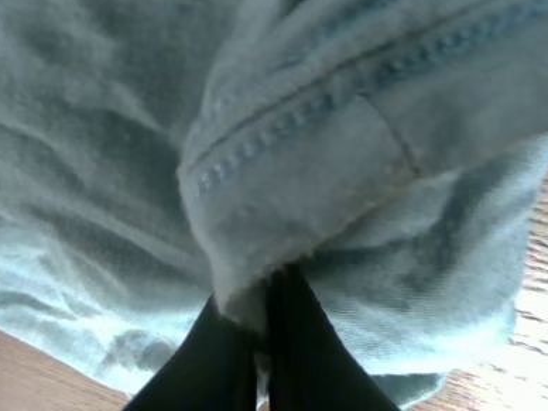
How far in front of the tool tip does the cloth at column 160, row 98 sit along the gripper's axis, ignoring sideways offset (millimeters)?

43

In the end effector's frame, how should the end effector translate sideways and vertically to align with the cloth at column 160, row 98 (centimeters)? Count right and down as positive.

-2.7, -3.5

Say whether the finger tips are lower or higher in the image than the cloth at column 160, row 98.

lower

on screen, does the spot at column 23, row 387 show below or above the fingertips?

below

